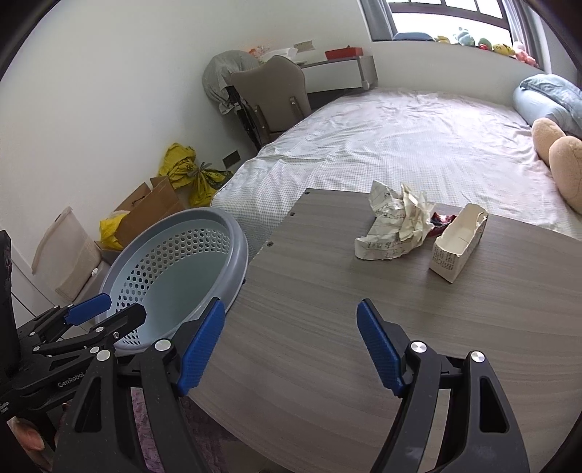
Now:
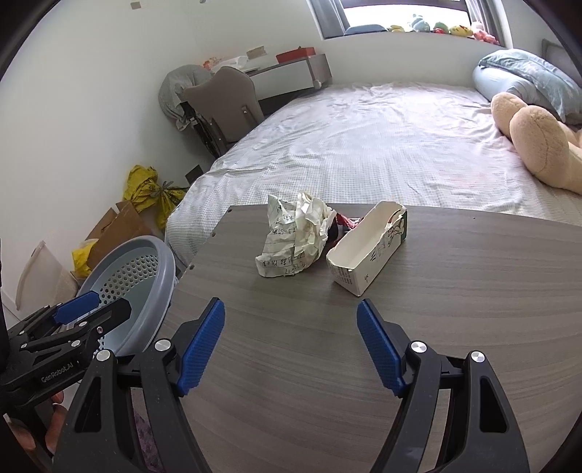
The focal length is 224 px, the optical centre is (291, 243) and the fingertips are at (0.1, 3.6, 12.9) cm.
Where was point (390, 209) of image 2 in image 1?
[475, 210]
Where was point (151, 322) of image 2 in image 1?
[225, 298]
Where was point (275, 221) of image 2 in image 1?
[384, 205]
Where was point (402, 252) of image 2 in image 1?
[479, 249]
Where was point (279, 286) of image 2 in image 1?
[376, 269]
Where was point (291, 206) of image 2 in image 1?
[395, 195]
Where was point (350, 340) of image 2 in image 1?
[450, 322]
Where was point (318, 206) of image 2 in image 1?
[423, 198]
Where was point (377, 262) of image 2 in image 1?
[467, 254]
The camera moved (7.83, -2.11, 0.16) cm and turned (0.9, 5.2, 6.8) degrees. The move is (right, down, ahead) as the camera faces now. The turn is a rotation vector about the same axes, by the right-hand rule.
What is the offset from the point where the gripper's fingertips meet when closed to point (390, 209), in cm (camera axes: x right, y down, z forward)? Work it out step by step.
In image 1: (475, 210)
Lens distortion: too large to triangulate
Estimated depth ≈ 18.0 cm
Right of the camera ≈ 8.7 cm
Down from the camera ≈ -3.0 cm
Offset = (right, down, depth) − fingertips = (8.7, -3.0, 18.0) − (0.1, 3.6, 12.9) = (8.6, -6.6, 5.1) cm
Between the fingers? no
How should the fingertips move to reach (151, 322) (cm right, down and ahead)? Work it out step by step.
In image 1: (225, 298)
Lens distortion: too large to triangulate
Estimated depth ≈ 20.5 cm
Right of the camera ≈ -15.8 cm
Down from the camera ≈ 8.9 cm
Offset = (right, down, depth) − fingertips = (-15.8, 8.9, 20.5) − (0.1, 3.6, 12.9) = (-15.9, 5.3, 7.6) cm
Between the fingers? no
